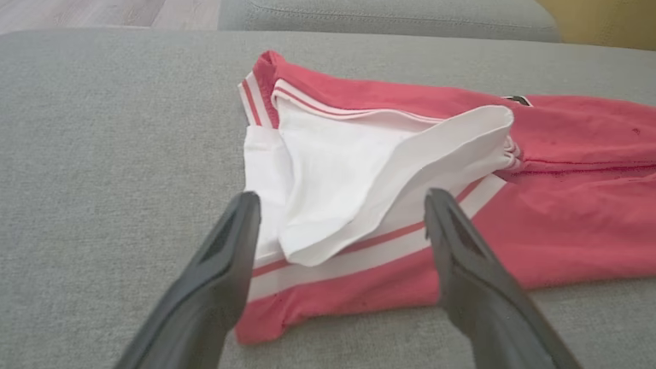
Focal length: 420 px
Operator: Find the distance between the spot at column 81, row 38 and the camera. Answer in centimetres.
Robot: It's 38.2 centimetres away.
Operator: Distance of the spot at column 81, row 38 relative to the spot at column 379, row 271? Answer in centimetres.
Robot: roughly 36.4 centimetres
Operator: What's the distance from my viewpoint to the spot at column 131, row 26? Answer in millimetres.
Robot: About 1207 millimetres.
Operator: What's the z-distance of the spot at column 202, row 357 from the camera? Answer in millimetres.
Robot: Estimated at 71 millimetres.
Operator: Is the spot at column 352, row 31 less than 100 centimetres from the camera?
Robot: yes
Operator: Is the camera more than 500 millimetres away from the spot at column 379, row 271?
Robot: no
